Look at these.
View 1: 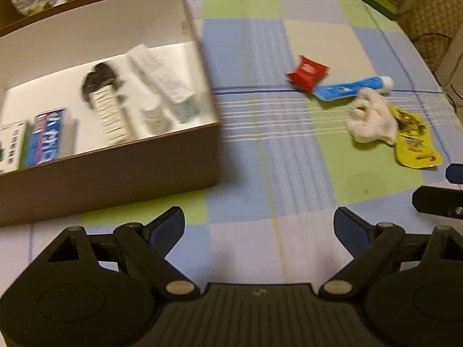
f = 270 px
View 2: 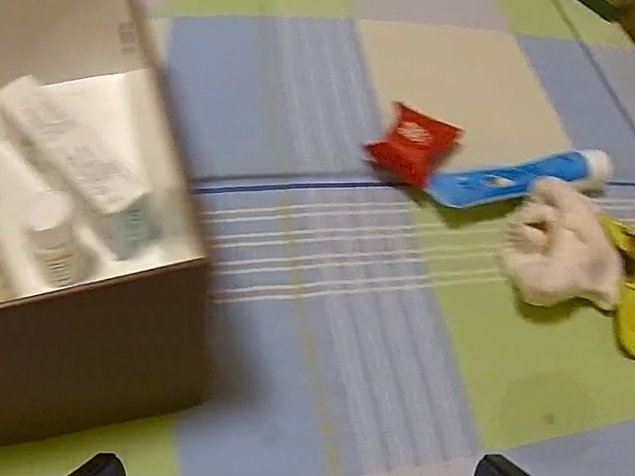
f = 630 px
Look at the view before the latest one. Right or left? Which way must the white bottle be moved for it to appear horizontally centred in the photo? right
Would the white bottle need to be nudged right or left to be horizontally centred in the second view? right
